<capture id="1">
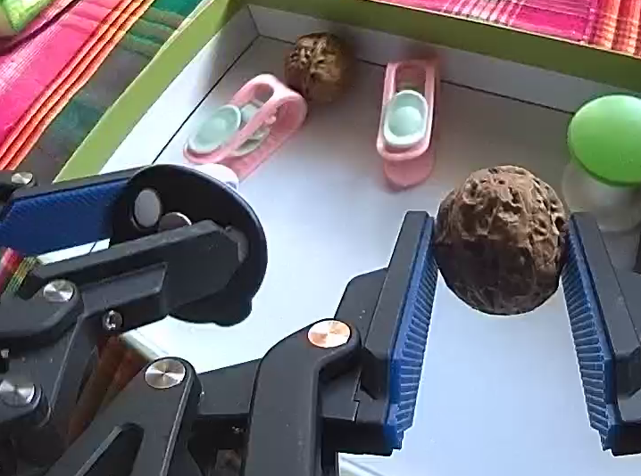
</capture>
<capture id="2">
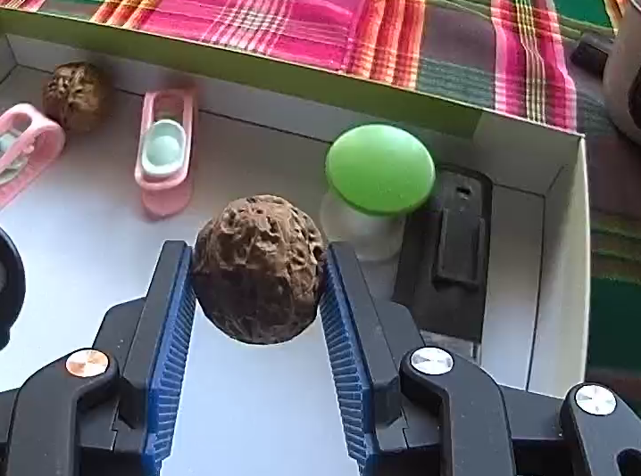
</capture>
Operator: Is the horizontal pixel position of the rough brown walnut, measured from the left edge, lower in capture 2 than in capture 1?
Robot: Yes.
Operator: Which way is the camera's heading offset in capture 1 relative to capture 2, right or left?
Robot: Left.
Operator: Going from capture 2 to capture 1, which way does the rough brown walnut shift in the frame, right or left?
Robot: Right.
